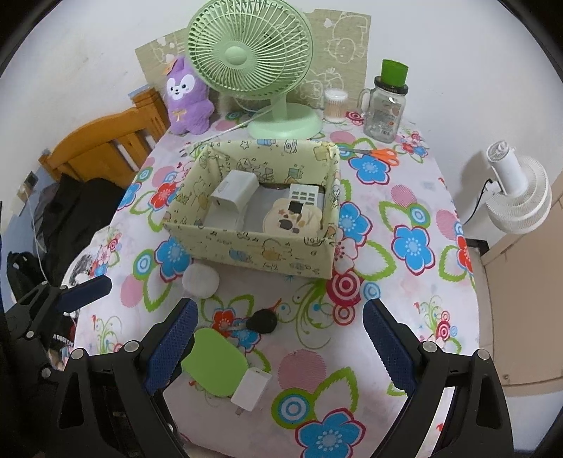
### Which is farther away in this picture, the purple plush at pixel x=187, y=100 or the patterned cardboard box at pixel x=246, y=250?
The purple plush is further away.

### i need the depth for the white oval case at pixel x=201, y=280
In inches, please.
I'd estimate 10.8 inches.

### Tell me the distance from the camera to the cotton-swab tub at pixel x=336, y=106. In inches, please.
16.1 inches or so.

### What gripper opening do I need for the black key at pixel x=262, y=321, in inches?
Something like 1.3 inches.

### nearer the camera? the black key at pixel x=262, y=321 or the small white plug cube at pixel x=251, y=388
The small white plug cube is in front.

